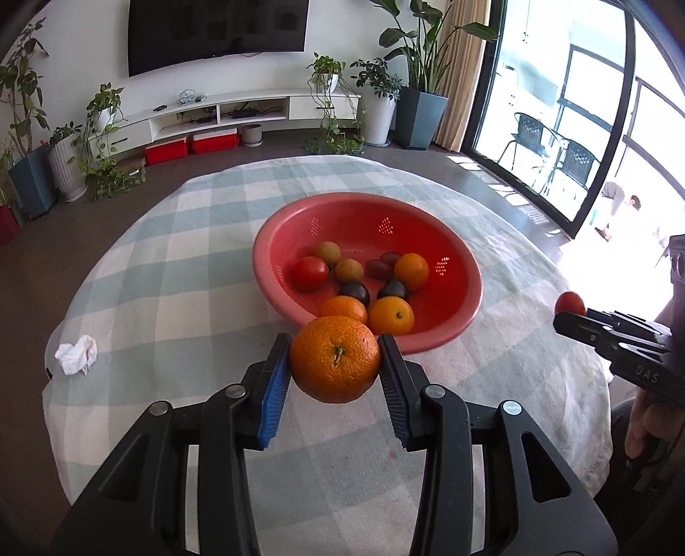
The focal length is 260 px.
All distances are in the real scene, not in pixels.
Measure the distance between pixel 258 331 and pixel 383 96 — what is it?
238.1cm

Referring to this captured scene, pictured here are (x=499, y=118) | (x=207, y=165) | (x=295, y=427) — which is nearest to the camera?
(x=295, y=427)

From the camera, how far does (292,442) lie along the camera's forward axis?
14.7cm

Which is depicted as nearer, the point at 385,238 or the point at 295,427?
the point at 295,427

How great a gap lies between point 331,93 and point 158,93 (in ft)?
5.16

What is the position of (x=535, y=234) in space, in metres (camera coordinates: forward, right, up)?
(1.465, 1.431, 0.282)

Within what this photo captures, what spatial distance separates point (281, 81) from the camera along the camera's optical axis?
1893 mm

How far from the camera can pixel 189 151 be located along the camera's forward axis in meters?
1.94

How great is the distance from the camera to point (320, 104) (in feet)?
6.09

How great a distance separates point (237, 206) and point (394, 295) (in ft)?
0.79

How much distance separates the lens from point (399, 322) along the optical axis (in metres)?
0.20

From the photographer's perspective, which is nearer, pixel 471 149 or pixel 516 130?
pixel 516 130

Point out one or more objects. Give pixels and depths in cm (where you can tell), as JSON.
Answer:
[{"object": "crumpled white tissue", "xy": [76, 354]}, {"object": "pale green checked cloth", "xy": [171, 274], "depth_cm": 23.7}, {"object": "red bowl", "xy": [465, 308], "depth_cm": 18.0}]

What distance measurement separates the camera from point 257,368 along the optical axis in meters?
0.09

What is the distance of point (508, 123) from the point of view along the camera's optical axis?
1990 mm

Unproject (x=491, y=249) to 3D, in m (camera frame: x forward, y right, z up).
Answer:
(0.322, 0.220, 0.035)

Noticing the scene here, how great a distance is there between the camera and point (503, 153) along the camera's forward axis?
218.4 cm

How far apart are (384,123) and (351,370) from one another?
8.159 ft
